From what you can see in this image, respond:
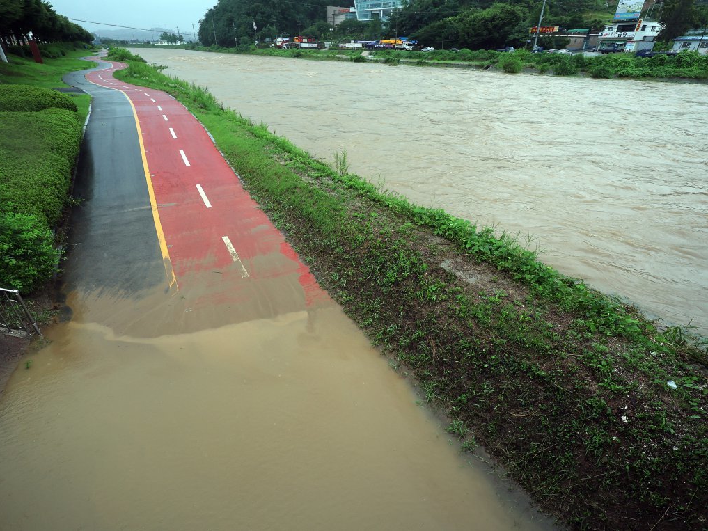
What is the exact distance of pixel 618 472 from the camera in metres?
4.17

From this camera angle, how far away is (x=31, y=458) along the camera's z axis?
4.61 m

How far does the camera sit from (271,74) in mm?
42452

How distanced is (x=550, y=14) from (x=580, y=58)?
39.8 meters

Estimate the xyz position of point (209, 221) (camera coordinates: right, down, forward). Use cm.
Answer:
(-369, -112, 983)

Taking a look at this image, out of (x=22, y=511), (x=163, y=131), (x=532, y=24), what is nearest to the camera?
(x=22, y=511)

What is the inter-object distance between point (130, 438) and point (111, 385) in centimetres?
105

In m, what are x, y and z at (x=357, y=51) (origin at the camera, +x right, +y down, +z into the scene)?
(0.52, -37.76, 68.40)

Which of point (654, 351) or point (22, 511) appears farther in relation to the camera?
point (654, 351)

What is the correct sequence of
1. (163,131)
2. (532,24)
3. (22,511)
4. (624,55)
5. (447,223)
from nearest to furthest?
(22,511) < (447,223) < (163,131) < (624,55) < (532,24)

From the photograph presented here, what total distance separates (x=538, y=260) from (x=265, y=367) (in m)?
6.26

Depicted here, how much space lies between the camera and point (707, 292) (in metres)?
7.73

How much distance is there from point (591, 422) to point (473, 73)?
46.2 m

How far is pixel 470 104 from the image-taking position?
24.9 m

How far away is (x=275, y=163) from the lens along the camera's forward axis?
12623 mm

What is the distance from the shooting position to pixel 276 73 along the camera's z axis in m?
43.9

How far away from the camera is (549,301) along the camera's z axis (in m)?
6.22

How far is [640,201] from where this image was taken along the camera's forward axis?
37.3 ft

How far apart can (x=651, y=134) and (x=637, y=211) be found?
9.78 m

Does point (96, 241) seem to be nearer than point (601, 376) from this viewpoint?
No

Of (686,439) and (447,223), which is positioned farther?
(447,223)

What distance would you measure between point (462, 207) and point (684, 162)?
949 centimetres

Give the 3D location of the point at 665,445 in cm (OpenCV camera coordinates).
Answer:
(327, 190, 415)
